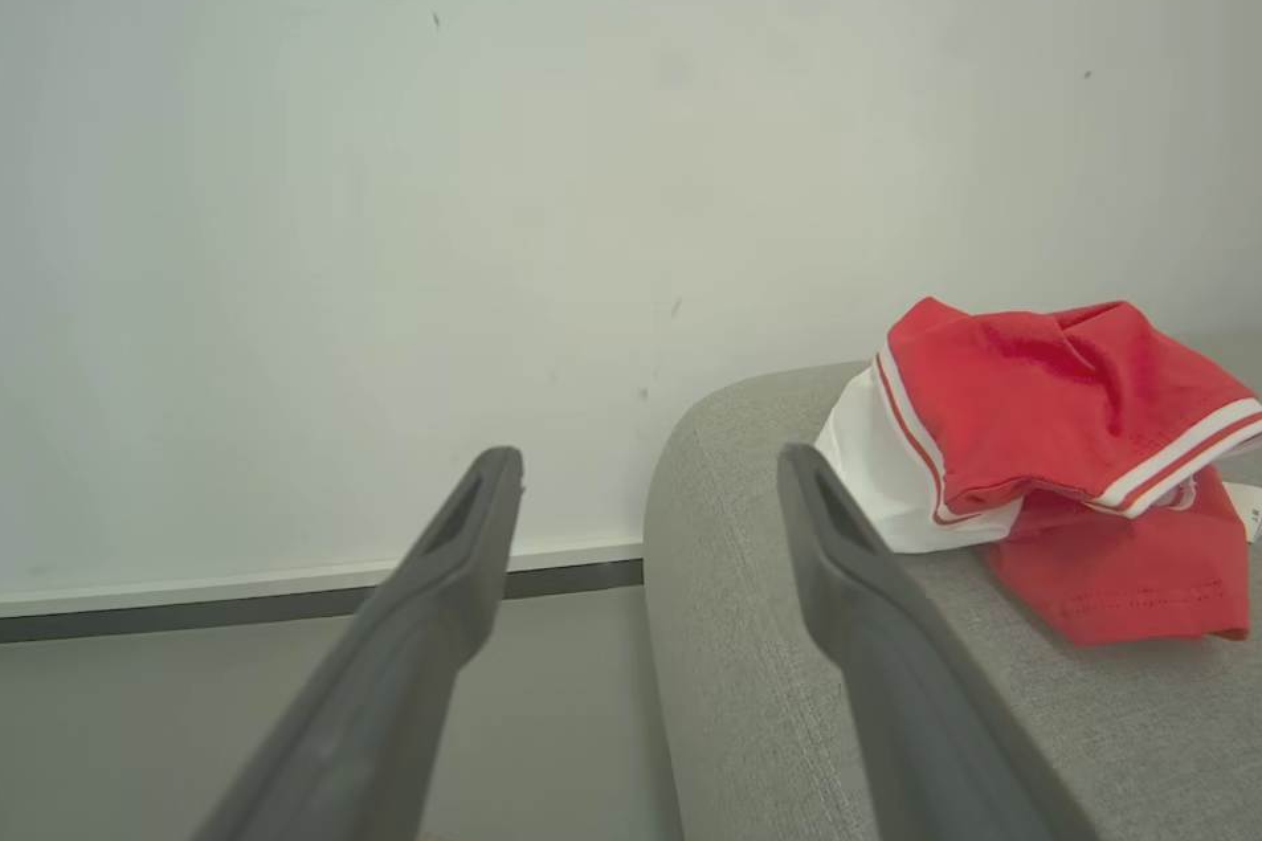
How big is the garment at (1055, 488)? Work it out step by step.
Actual size ≈ 12.9 cm
Edges: (1006, 583), (1143, 318)
Apparent size = √((1143 - 1006)² + (583 - 318)²) = 298 px
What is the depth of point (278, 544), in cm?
68.6
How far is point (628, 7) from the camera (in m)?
0.50
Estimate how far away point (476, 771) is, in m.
0.58
